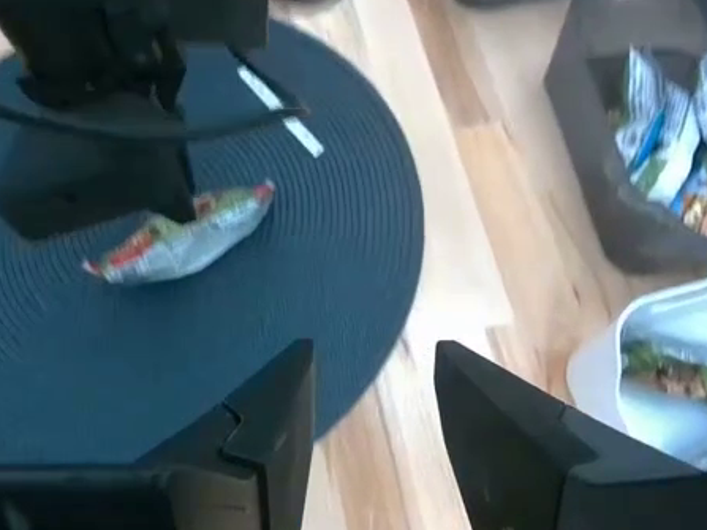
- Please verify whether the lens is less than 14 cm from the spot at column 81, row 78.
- No
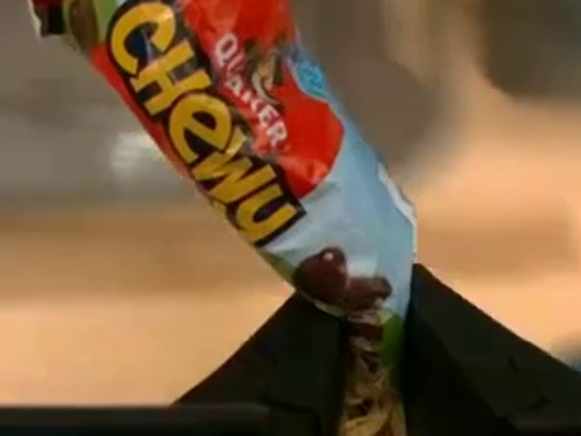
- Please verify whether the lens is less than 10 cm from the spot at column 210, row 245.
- No
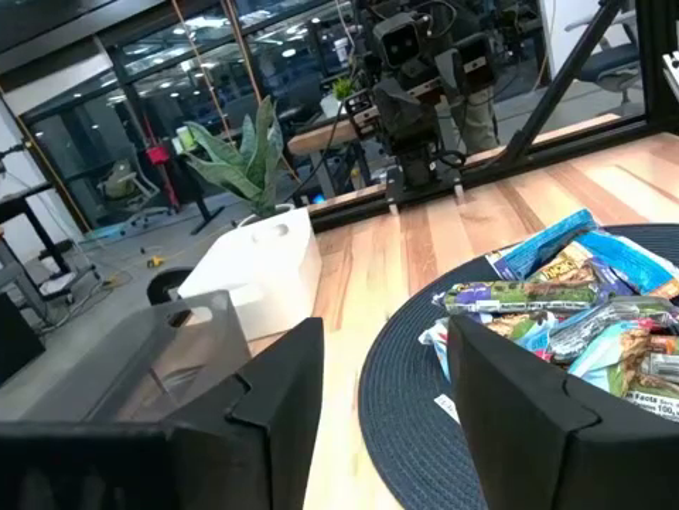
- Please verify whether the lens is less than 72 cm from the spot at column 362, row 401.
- Yes
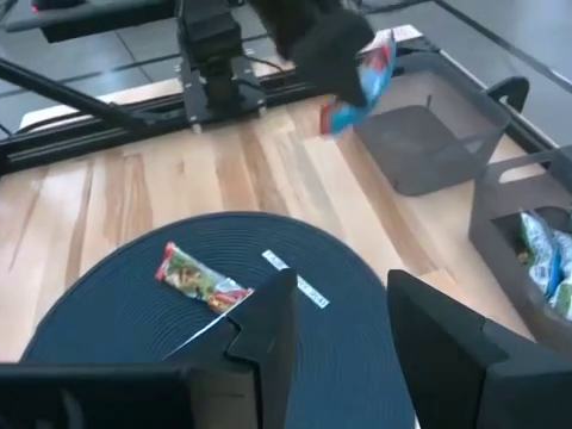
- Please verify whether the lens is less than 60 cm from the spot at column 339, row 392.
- Yes
